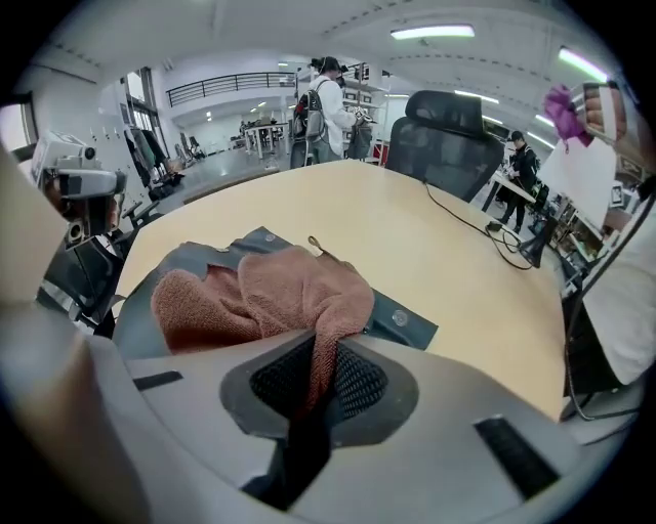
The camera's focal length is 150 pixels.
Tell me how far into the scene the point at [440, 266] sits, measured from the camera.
roughly 22.5 centimetres
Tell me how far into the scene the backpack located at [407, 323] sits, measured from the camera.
roughly 14.4 centimetres
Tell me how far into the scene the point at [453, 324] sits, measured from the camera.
roughly 15.5 centimetres
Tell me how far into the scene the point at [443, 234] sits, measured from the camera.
roughly 28.7 centimetres
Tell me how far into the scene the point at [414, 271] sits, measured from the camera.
roughly 21.8 centimetres
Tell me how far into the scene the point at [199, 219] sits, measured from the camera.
roughly 34.3 centimetres
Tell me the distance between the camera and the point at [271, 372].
roughly 6.3 centimetres
